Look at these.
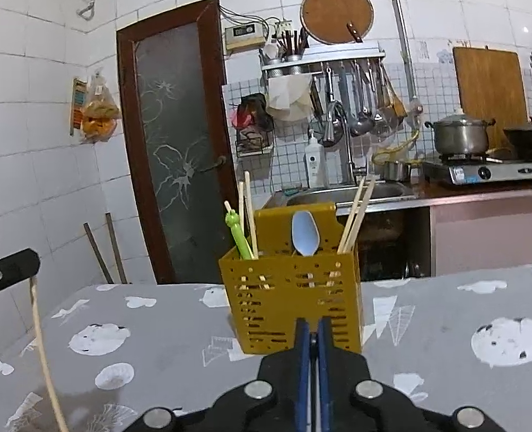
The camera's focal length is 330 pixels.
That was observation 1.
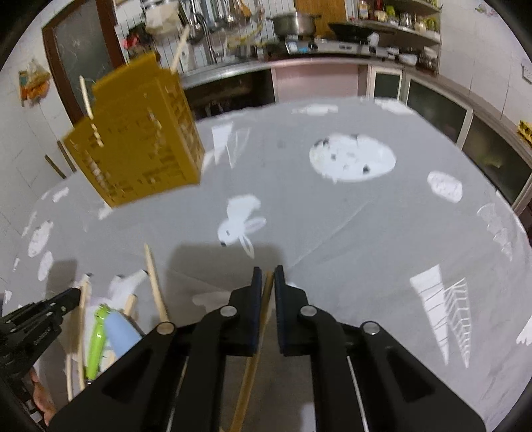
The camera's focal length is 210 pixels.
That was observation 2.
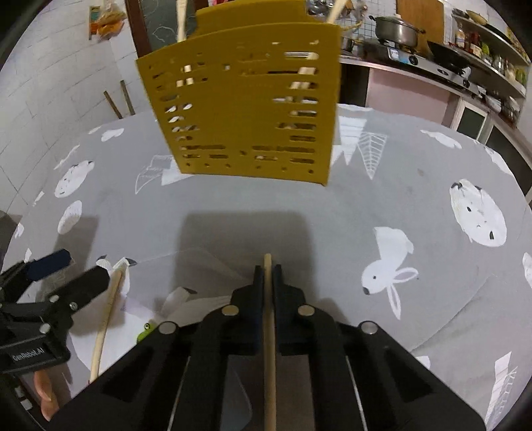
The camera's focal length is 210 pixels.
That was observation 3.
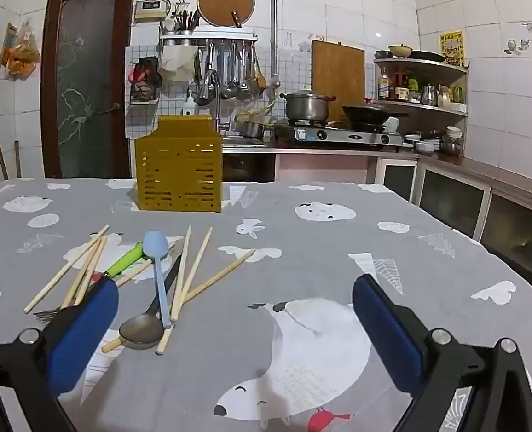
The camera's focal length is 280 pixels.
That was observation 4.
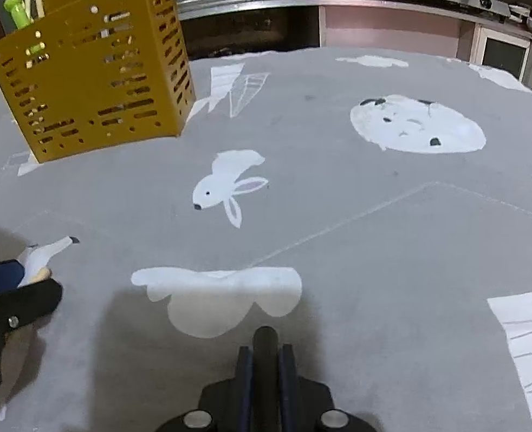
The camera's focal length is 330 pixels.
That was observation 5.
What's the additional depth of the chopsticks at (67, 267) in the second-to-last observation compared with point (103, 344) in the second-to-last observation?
About 0.09 m
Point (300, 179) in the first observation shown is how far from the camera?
About 1.65 m
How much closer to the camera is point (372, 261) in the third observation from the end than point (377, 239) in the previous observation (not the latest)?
0.29 m
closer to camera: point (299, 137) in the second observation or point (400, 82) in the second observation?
Point (299, 137) in the second observation
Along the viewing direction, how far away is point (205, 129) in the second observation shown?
About 0.30 m
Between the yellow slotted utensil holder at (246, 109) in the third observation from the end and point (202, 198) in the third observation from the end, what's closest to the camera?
The yellow slotted utensil holder at (246, 109) in the third observation from the end
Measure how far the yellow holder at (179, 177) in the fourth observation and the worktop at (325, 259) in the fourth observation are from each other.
About 0.28 m
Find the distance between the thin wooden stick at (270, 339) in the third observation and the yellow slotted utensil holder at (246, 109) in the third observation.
About 0.15 m
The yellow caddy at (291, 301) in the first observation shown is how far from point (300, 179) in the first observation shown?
About 1.33 m
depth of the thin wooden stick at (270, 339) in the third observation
About 0.10 m
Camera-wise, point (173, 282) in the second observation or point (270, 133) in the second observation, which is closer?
Point (173, 282) in the second observation
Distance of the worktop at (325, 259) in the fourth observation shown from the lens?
About 0.35 m
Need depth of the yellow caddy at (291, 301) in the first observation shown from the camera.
About 0.35 m
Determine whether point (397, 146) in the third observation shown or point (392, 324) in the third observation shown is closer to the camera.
Point (392, 324) in the third observation shown
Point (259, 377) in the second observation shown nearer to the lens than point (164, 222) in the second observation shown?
Yes
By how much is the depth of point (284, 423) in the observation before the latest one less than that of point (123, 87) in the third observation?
0.96 m
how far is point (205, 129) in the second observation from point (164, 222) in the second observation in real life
About 0.19 m
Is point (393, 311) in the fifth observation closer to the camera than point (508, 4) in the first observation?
Yes
